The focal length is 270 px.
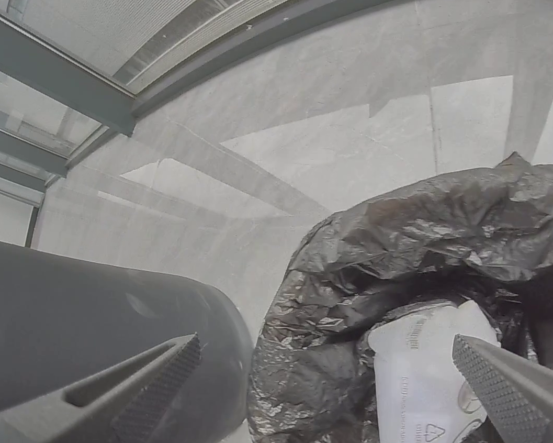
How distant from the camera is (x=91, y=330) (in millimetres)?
251

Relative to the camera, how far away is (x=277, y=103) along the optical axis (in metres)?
0.530

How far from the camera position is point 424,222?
0.111 m

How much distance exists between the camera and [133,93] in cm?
102.4

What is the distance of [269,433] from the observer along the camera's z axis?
129 millimetres

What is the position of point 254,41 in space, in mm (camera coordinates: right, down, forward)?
(-71, -459, 616)

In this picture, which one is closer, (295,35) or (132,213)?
(295,35)

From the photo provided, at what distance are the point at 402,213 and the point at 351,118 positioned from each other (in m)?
0.346

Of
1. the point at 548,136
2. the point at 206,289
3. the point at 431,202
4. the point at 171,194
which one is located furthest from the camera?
the point at 171,194

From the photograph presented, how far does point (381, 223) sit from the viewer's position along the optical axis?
0.118 metres

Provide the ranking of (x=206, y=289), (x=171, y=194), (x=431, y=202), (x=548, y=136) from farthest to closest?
(x=171, y=194), (x=206, y=289), (x=548, y=136), (x=431, y=202)

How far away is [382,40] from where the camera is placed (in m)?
0.408

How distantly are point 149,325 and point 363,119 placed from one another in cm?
41.9

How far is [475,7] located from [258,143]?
0.485 metres

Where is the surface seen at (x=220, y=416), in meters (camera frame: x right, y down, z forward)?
(-0.087, 0.272, 0.336)

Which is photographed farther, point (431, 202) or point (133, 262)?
point (133, 262)

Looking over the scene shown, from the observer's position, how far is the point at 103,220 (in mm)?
989

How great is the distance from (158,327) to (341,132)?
38.6cm

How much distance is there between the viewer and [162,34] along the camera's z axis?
2.289ft

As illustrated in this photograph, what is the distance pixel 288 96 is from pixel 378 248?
0.477m

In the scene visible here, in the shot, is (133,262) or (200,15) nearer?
(200,15)

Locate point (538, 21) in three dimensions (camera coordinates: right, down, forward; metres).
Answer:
(0.394, -0.313, 0.230)

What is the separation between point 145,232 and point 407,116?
0.708 meters
